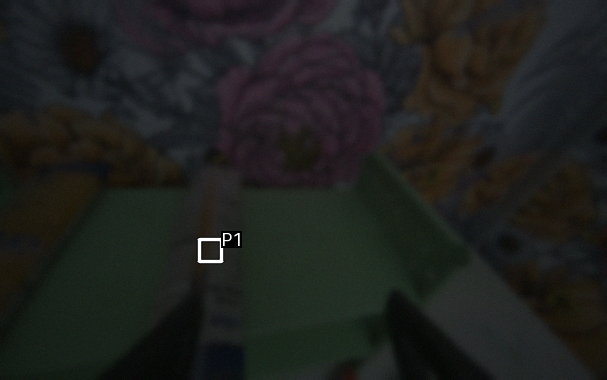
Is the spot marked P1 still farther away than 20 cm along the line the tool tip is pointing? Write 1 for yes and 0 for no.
0
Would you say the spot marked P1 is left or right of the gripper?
left
